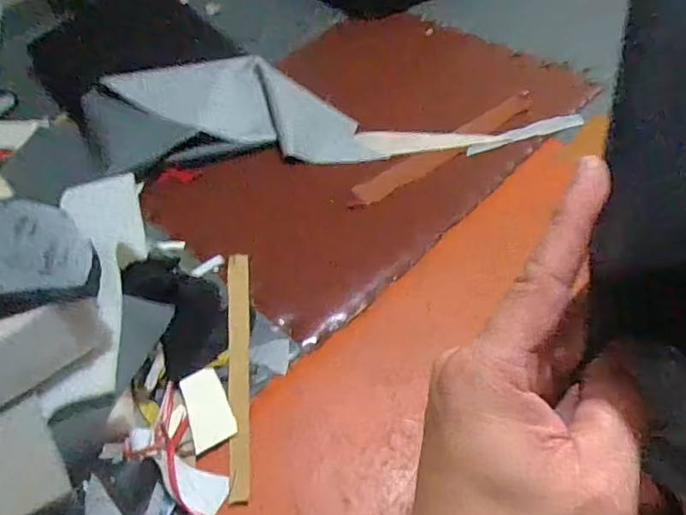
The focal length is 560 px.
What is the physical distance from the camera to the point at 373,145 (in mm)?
1080

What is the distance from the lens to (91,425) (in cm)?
65.9

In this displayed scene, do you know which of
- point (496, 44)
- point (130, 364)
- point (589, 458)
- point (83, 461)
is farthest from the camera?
point (496, 44)

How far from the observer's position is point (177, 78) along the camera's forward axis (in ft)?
3.677

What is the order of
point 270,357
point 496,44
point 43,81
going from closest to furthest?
point 270,357 < point 496,44 < point 43,81

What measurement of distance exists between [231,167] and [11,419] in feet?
1.870

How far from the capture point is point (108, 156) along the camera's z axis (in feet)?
3.498

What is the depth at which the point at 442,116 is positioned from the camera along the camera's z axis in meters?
1.112

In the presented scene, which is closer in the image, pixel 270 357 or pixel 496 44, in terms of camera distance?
pixel 270 357

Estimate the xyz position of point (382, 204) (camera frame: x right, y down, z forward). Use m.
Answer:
(0.072, -0.097, 1.014)

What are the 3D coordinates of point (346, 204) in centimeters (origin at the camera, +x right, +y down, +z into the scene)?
(0.7, -9.7, 101.5)

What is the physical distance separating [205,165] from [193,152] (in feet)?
0.119

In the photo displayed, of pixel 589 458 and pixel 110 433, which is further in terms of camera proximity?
pixel 110 433

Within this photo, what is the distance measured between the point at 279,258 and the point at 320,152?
0.823 feet

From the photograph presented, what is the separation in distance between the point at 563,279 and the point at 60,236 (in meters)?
0.681

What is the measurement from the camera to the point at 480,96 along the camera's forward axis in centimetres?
108.5

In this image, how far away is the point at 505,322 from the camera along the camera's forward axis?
0.194m

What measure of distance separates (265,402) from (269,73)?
2.197 feet

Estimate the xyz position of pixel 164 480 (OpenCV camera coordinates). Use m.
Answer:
(-0.208, 0.260, 0.650)

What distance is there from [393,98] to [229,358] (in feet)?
2.049

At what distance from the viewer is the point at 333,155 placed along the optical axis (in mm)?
1059

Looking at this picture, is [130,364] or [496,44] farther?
[496,44]

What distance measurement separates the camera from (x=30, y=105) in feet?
4.097
